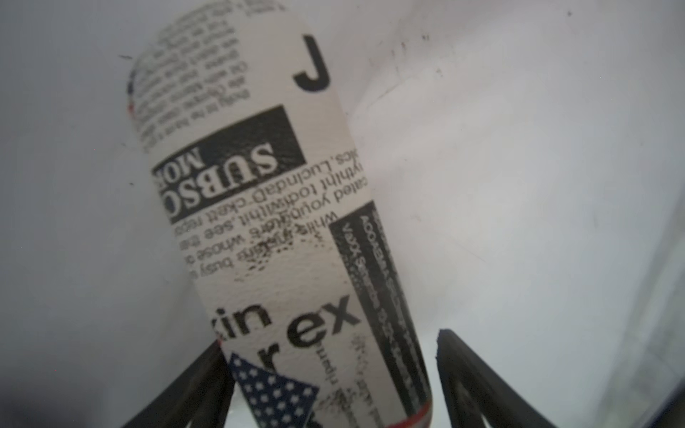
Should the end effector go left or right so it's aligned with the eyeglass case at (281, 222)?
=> Left.
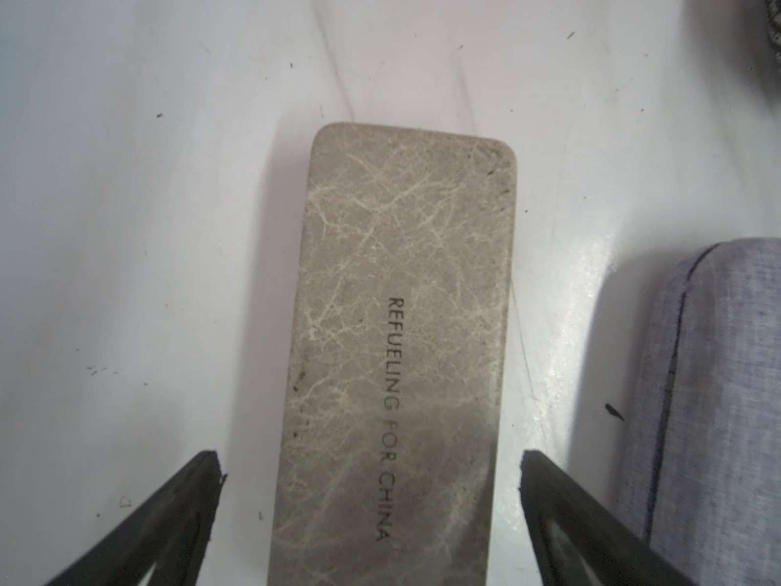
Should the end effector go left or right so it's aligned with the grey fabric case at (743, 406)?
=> Right.
